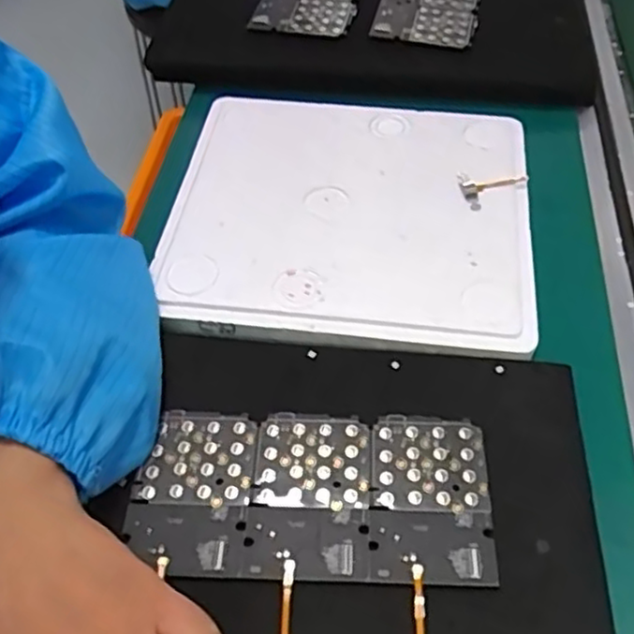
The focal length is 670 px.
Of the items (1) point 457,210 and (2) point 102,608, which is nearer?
(2) point 102,608

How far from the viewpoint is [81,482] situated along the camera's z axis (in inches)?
11.47

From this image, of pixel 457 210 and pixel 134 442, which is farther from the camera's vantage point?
pixel 457 210

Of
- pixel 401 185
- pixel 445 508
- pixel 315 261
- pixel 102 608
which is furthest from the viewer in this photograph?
pixel 401 185

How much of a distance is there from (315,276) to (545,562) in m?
0.19

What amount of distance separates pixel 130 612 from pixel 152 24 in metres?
1.11

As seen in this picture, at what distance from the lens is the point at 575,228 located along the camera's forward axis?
17.36 inches

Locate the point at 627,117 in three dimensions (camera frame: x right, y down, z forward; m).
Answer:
(0.239, -0.153, 0.510)

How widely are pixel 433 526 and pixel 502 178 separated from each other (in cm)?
23.4

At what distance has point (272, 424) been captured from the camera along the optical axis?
0.34 m

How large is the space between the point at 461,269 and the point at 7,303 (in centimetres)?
24.0

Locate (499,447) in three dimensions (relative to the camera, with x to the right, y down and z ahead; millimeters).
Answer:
(90, 64, 332)

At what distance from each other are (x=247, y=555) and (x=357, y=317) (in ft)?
0.46

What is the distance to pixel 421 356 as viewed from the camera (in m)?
0.37

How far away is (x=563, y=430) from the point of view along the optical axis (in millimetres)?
338

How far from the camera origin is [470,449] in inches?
12.85

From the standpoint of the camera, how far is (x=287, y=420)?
1.115 feet

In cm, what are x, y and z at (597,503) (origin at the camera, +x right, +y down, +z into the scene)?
(13.3, 8.8, 31.9)

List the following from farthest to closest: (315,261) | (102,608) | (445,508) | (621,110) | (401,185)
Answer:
(621,110) > (401,185) > (315,261) > (445,508) > (102,608)

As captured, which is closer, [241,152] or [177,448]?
[177,448]

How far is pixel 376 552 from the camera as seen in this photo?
0.30 meters

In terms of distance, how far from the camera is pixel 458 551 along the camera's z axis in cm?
29.9

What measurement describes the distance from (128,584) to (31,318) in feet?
0.40
